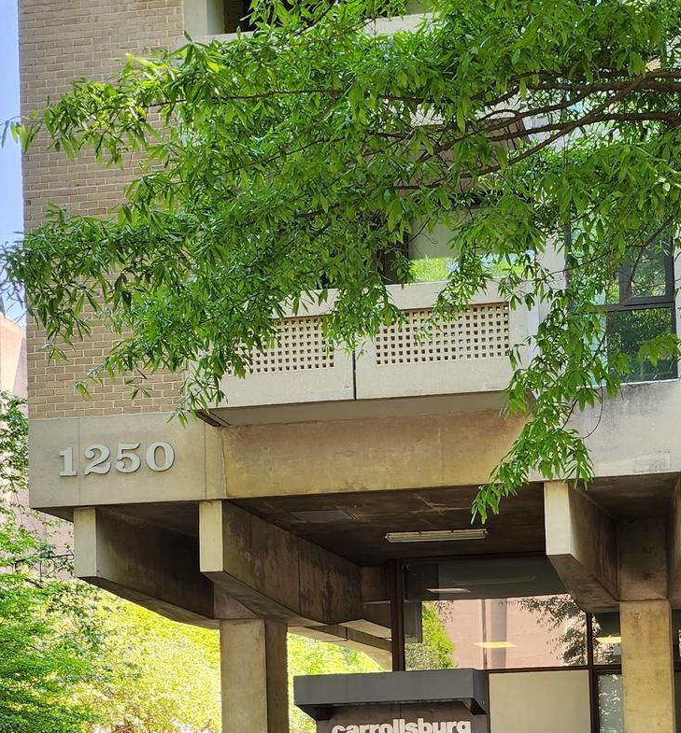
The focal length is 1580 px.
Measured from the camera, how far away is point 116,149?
10.4 m

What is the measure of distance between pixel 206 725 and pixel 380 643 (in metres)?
19.8

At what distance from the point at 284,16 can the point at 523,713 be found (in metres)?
19.1

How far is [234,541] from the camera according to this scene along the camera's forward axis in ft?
71.3

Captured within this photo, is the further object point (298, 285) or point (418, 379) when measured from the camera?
point (418, 379)

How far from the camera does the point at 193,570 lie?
25.8 metres

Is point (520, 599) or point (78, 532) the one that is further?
point (520, 599)

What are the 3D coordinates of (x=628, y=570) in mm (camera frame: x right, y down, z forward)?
(4205, 2985, 23280)

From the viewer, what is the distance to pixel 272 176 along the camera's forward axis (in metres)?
9.88

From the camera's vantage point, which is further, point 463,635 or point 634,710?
point 463,635

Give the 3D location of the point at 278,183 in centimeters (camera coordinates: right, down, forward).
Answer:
(-38, -113, 973)

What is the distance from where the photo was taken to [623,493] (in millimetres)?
21486

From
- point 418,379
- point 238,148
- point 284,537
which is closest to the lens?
point 238,148

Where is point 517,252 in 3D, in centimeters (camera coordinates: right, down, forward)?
(119, -76, 1056)

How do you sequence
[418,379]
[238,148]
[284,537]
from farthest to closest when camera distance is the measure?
[284,537] → [418,379] → [238,148]

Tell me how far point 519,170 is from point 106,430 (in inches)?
481

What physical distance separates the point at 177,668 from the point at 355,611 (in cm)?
2189

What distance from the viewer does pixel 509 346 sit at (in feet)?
61.5

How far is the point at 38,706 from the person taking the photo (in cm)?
2325

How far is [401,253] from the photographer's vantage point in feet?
39.6

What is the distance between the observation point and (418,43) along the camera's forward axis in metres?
9.57

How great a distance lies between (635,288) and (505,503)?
4.17 m

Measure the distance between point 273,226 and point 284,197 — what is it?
0.26 metres
